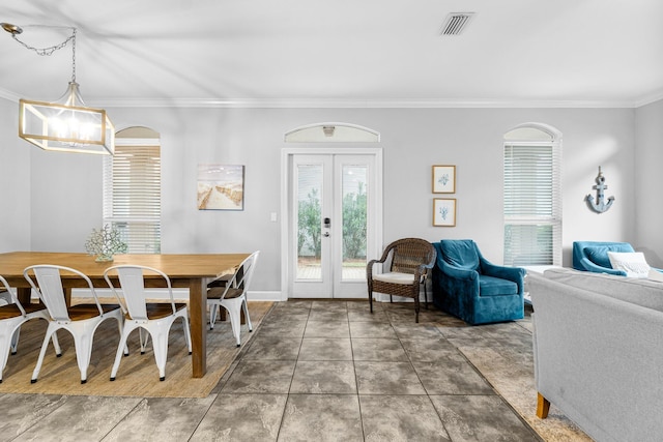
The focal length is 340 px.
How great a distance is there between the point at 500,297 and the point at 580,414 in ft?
6.93

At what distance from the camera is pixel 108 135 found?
2.79 metres

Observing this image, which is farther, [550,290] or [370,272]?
[370,272]

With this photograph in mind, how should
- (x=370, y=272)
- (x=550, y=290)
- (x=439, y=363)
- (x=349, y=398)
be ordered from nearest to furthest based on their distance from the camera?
(x=550, y=290) → (x=349, y=398) → (x=439, y=363) → (x=370, y=272)

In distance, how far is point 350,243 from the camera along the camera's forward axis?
469 centimetres

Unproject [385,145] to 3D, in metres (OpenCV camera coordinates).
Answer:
(0.74, -1.03, 4.60)

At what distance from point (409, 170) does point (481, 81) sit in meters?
1.33

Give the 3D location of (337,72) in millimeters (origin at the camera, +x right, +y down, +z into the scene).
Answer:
(62, -1621, 3691)

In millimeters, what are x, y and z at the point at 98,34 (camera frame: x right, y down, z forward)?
(-1990, -1595, 2887)

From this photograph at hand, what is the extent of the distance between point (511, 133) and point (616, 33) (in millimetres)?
1863

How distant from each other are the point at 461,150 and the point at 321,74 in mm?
2173

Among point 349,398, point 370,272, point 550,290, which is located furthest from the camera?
point 370,272

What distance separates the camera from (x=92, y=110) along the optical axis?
2604 mm

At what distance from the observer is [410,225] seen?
459cm

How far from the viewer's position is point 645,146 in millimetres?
4445

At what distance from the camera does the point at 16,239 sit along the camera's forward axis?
448cm

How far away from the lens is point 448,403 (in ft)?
6.90

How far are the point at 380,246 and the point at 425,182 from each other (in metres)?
1.06

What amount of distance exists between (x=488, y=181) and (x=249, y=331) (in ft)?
11.8

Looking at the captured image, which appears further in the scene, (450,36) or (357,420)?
(450,36)

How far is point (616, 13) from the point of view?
2.63 meters

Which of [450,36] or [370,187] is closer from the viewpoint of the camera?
[450,36]

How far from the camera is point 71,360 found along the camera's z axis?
271 centimetres
